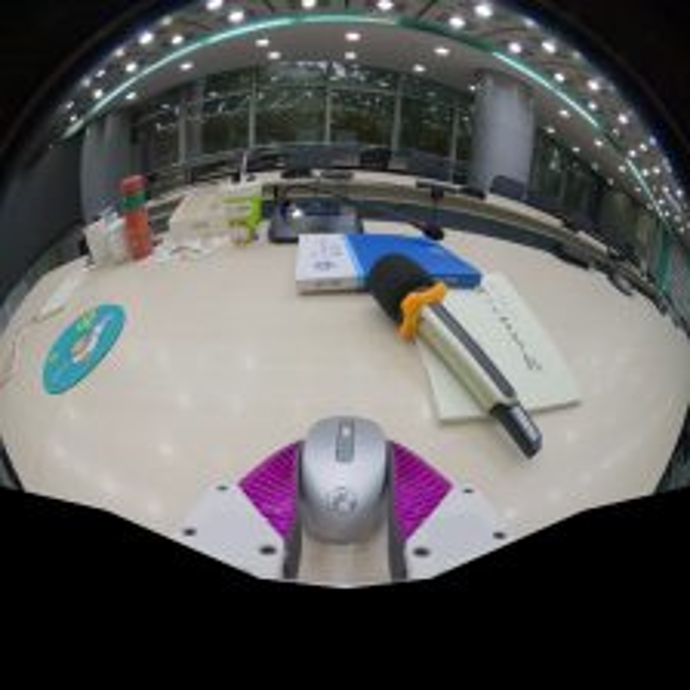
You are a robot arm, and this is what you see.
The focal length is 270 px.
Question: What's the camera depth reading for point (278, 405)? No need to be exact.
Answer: 23 cm.

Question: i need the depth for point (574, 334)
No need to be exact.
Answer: 35 cm.

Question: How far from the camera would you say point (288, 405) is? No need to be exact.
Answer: 23 cm.

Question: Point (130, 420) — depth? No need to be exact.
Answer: 20 cm.

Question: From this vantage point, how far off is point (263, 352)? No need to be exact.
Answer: 28 cm.

